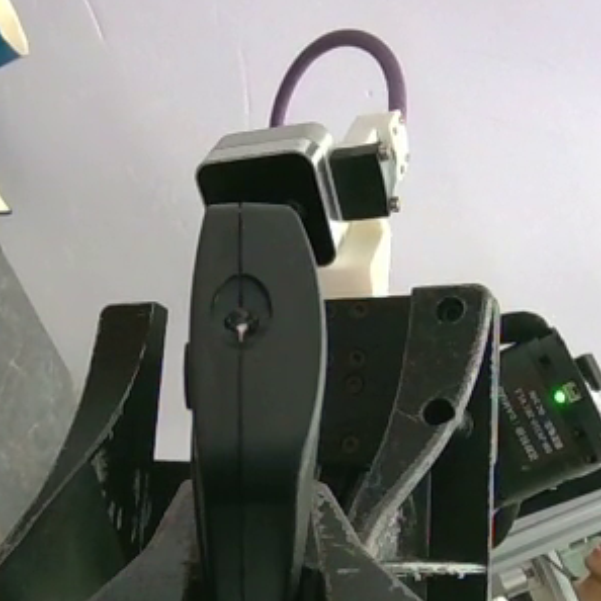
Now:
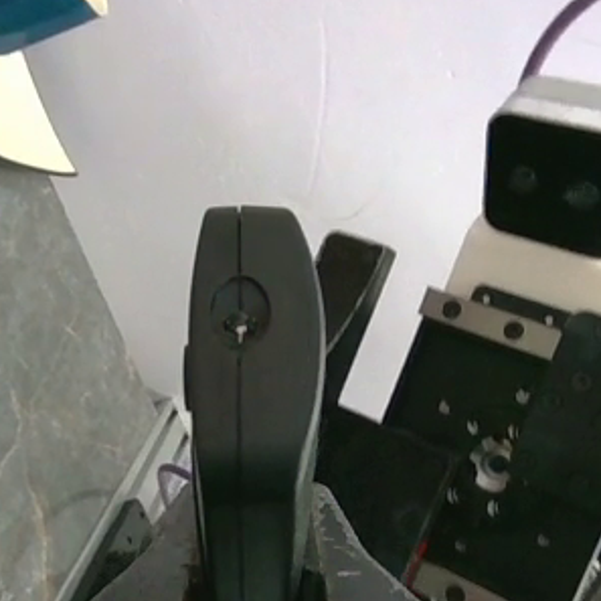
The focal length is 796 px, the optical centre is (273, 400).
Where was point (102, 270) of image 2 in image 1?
[43, 306]
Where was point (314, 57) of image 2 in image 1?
[236, 85]
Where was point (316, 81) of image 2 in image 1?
[239, 108]
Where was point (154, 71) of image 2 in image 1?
[81, 109]
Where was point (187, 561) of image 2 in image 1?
on the gripper
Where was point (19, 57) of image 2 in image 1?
out of view
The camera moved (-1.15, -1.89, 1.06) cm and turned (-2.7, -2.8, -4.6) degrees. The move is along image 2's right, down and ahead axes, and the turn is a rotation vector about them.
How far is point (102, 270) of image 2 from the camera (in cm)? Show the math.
In image 1: (43, 306)
Lens distortion: small
Corrected for the turn = (43, 306) rotated by (2.7, 2.8, 4.6) degrees = (93, 253)
Disparity in y = 253 − 270 = -17 px
Pixels from centre = 253 − 400 = -147 px
Depth = (focal length × move down − pixels from centre × move ahead) ÷ disparity = (796 × (-1.89) − (-147) × 1.06) ÷ (-17) = (-1504.44 − (-155.82)) ÷ (-17) = -1348.62 ÷ (-17) = 79.3 cm
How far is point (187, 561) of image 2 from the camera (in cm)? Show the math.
In image 1: it moves with the camera, so can't triangulate
Estimated depth ≈ 10.3 cm
